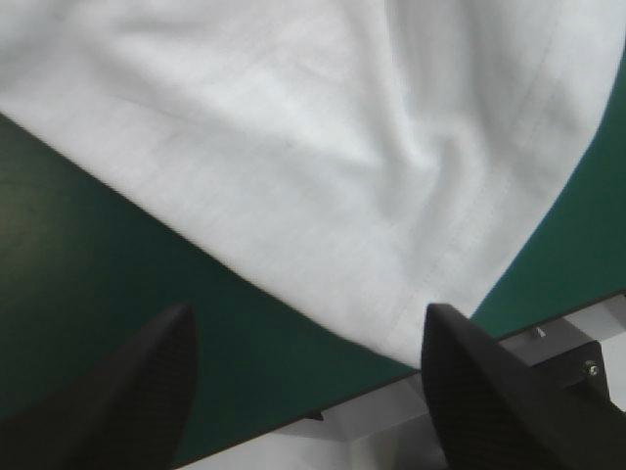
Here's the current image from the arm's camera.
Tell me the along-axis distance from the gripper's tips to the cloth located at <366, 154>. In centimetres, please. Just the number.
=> 7
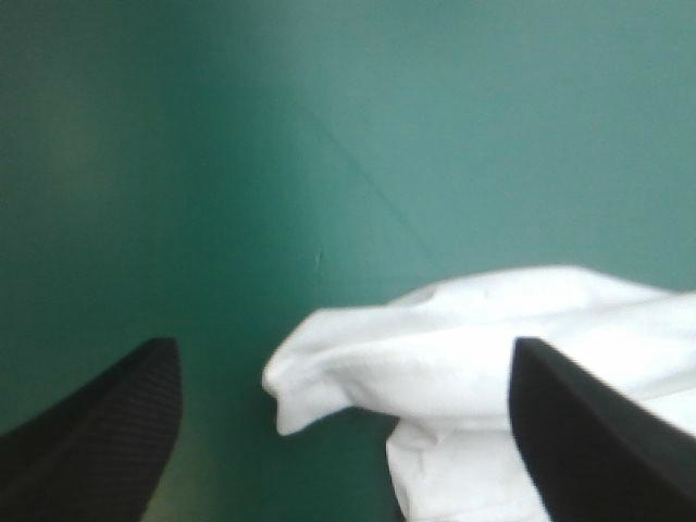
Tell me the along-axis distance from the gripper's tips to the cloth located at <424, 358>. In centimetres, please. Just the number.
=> 8
